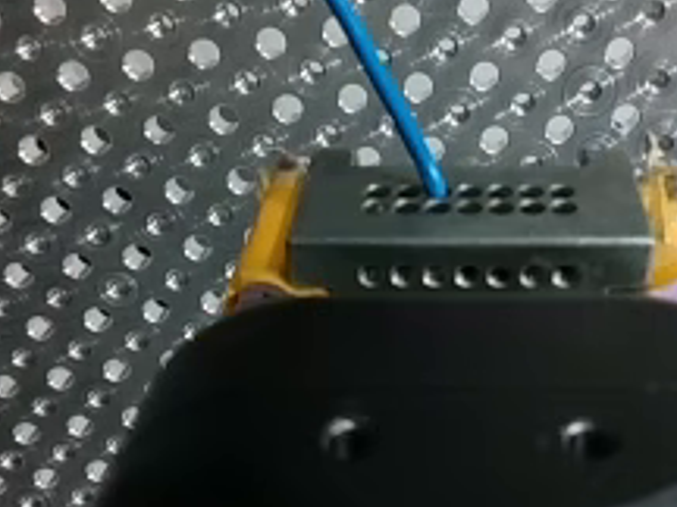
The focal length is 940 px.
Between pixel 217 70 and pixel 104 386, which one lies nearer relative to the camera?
pixel 217 70

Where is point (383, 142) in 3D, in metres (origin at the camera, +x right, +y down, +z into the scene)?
(0.014, -0.034, 0.289)

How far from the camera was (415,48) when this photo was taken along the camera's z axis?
275mm

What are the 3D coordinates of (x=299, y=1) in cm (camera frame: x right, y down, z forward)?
(-1.1, -7.3, 27.4)

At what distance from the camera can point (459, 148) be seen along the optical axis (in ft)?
0.942

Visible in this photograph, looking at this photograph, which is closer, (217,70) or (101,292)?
(217,70)

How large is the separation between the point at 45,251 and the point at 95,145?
1.67 inches

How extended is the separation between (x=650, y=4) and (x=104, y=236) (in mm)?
185

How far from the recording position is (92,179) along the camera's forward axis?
30.5 cm

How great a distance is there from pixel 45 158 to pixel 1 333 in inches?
2.68

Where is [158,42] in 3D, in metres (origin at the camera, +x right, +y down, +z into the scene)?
(-0.052, -0.062, 0.283)

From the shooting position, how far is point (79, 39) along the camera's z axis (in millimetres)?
286

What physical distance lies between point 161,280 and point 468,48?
0.415ft

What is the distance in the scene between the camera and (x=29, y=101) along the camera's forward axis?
296 mm

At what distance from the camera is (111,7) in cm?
28.1

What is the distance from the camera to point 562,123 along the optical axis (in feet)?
0.917

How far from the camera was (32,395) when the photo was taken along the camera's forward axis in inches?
13.50

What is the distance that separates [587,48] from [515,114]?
0.094 ft

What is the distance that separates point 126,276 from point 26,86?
67 millimetres

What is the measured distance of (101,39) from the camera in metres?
0.286
